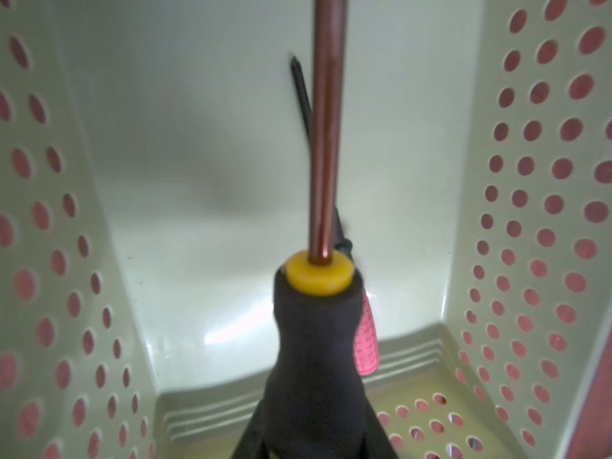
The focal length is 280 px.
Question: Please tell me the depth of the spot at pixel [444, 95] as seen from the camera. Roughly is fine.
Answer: 15 centimetres

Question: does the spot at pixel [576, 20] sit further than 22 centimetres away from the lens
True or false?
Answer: false

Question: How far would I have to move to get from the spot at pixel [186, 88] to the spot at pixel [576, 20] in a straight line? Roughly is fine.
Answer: 16 centimetres

